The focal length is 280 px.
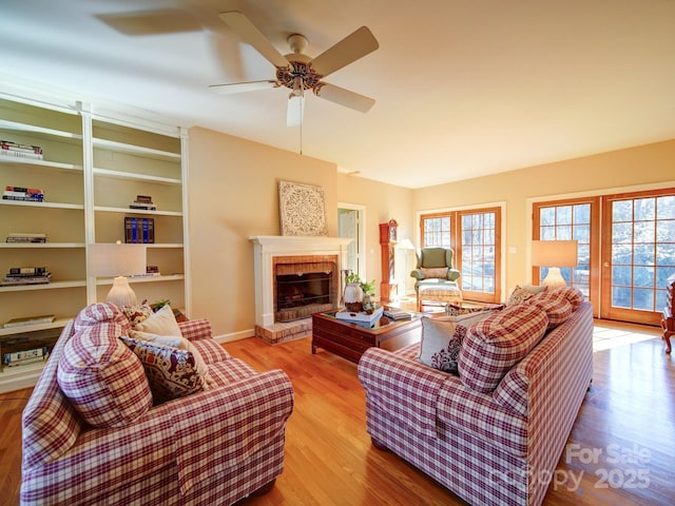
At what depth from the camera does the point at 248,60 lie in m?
2.07

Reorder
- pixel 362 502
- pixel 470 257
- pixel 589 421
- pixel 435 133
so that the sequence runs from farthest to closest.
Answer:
pixel 470 257 → pixel 435 133 → pixel 589 421 → pixel 362 502

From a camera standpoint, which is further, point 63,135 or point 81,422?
point 63,135

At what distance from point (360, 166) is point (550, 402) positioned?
4.16 meters

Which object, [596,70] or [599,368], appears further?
[599,368]

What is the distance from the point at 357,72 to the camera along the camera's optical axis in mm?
2205

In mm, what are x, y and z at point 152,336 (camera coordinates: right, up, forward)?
(-897, -406, 1353)

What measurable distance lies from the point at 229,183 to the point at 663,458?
14.0ft

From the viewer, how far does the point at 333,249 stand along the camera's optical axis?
4348 mm

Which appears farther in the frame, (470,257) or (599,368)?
(470,257)

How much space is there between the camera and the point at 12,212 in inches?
96.6

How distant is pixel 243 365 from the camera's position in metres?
1.79

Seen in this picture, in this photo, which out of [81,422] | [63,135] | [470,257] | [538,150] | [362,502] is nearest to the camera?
[81,422]

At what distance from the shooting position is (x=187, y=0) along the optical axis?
157 centimetres

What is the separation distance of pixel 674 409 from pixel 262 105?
13.6 ft

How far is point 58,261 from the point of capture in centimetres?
267

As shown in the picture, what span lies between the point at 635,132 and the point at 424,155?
246 cm

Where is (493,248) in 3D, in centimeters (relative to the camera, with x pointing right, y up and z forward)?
(302, 9, 541)

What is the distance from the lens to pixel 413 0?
1.57 meters

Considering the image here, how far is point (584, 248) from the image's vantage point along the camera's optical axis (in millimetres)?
4406

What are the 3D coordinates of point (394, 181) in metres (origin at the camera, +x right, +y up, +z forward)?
(1.22, 1.51, 5.93)

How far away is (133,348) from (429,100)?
2920mm

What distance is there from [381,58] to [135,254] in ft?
8.00
